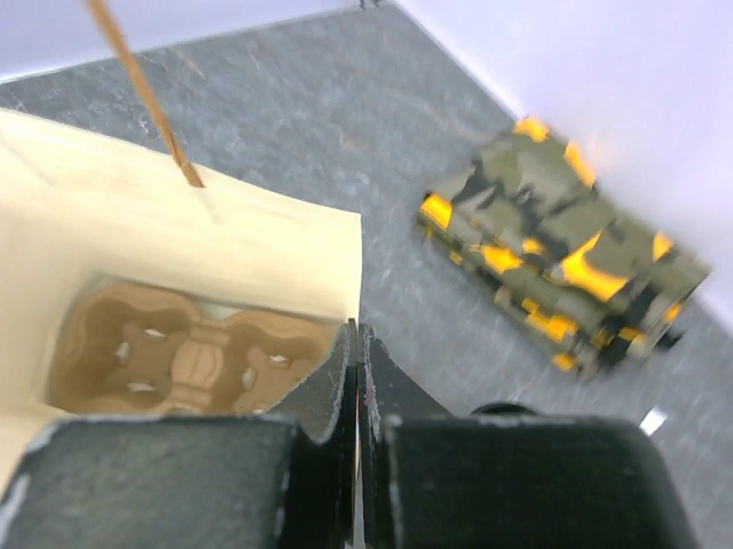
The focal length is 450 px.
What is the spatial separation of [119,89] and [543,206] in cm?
54.3

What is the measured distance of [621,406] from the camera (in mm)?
458

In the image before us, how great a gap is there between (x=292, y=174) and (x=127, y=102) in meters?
0.227

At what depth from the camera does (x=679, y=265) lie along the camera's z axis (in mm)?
495

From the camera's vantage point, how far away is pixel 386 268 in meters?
0.492

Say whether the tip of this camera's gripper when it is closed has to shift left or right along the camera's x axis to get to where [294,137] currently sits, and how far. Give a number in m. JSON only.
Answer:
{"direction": "left", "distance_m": 0.086}

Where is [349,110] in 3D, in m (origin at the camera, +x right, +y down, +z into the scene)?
(-0.020, -0.226, 0.610)

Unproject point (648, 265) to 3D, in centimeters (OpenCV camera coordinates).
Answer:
(31.9, -1.1, 49.8)

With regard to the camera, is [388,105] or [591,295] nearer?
[591,295]

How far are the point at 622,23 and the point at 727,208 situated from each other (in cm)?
24.2

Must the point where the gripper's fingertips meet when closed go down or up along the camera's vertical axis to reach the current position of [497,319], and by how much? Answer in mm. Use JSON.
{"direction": "down", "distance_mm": 27}

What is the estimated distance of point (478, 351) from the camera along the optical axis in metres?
0.461

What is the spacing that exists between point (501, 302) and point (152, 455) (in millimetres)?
477

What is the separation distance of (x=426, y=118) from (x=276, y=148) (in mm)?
219

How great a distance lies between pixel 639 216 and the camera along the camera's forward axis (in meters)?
0.581

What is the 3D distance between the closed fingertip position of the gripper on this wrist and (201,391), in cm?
8.0

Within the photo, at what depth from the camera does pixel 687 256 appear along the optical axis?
0.504 meters

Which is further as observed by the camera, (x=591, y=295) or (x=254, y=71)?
(x=254, y=71)

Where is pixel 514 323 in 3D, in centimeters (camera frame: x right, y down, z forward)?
(16.2, 5.1, 48.2)

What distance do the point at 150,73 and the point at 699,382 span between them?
29.87 inches

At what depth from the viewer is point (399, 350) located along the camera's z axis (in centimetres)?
44.6

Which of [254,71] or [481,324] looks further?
[254,71]

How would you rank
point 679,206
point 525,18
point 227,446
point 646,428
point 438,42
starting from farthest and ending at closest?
point 438,42, point 525,18, point 679,206, point 646,428, point 227,446

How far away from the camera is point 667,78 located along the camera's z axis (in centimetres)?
49.3

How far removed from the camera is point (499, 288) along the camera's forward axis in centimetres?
48.7

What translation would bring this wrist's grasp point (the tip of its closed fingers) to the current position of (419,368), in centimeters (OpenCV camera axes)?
(5.6, 7.1, 29.1)

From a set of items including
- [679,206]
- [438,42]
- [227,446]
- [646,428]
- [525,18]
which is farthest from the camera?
[438,42]
